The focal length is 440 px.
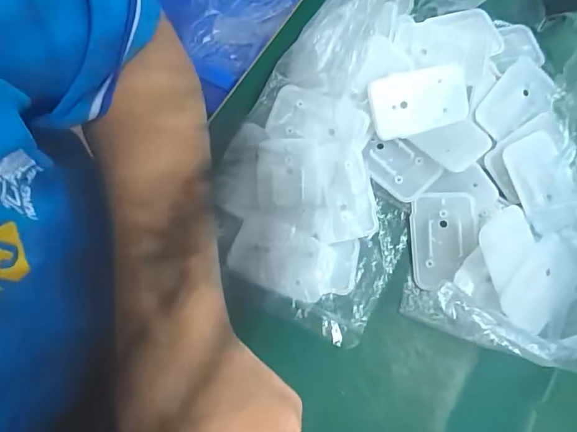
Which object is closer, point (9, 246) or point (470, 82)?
point (9, 246)

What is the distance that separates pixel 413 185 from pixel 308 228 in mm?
84

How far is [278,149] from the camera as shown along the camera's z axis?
323 millimetres

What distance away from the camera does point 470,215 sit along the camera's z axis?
0.31m

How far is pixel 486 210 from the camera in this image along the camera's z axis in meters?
0.31

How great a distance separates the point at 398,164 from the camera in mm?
323

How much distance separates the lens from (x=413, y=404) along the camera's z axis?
287 millimetres

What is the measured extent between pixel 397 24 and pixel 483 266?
189 mm

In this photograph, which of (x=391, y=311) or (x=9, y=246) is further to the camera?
(x=391, y=311)

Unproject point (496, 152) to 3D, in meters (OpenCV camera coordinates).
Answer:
(0.151, -0.046, 0.320)

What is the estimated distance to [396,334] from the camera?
0.973 feet

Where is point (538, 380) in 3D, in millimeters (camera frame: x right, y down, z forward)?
(162, 107, 286)

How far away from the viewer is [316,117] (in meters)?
0.32

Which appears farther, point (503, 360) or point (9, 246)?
point (503, 360)

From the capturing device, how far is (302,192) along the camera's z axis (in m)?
0.32

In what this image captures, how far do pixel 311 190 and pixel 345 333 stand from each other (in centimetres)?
10.1

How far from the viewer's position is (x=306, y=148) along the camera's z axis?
32.1 cm

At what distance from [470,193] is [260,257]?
0.16m

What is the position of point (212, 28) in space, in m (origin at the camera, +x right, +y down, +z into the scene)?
(-0.108, -0.266, 0.624)

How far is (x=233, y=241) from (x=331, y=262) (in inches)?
2.73

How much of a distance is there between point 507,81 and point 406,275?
0.17 metres
